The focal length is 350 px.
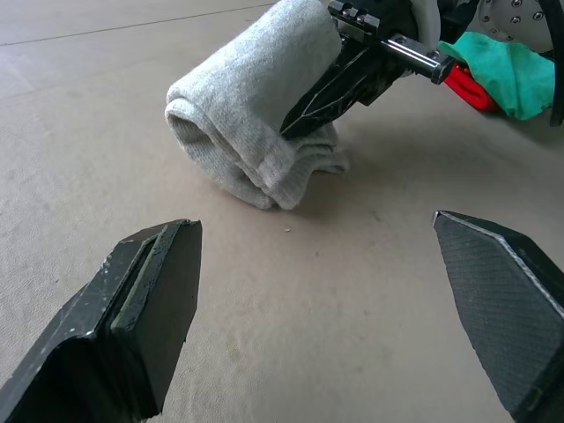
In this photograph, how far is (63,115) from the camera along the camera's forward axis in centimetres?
18.6

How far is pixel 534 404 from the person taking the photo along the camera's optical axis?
2.39 inches

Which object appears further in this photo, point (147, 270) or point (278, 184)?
point (278, 184)

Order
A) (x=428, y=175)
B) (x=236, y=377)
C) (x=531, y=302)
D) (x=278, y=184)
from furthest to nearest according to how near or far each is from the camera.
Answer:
(x=428, y=175), (x=278, y=184), (x=236, y=377), (x=531, y=302)

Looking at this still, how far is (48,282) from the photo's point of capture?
13.0 centimetres

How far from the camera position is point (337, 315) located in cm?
15.6

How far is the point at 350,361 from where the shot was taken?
0.143 m

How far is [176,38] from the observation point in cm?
26.2

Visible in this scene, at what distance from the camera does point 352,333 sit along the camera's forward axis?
152 mm

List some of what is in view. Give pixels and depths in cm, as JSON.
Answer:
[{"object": "socks", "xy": [256, 114], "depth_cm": 15.5}]

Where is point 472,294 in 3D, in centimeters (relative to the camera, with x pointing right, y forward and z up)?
(4.5, 8.2, -2.0)

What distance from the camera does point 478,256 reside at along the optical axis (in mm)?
79

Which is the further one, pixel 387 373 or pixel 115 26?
pixel 115 26

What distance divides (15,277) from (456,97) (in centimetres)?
38.0

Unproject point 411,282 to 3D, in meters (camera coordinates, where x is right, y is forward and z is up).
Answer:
(0.067, 0.179, -0.037)

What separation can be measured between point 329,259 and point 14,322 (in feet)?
0.427

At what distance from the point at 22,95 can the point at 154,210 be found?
0.344 ft

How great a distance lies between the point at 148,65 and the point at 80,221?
132 mm
